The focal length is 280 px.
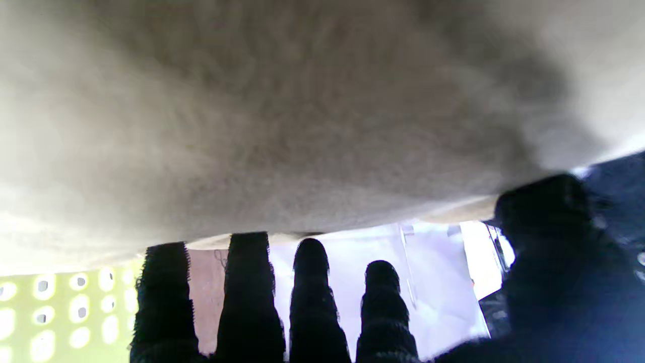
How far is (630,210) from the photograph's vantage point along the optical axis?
149mm

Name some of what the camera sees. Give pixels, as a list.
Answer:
- brown fabric [282,126]

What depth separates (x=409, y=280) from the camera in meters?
0.815
